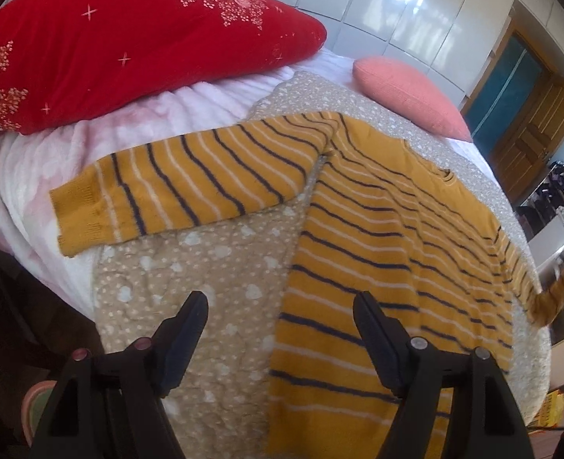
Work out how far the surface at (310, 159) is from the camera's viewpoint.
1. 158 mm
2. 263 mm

2.

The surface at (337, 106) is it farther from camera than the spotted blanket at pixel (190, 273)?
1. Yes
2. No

1.

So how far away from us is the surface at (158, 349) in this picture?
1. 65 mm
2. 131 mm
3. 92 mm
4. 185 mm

1.

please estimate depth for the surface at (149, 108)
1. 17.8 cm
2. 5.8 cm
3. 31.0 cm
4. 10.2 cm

3.

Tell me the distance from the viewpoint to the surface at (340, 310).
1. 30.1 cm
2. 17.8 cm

2.

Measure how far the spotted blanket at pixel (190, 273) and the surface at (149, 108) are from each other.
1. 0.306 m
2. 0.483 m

1.

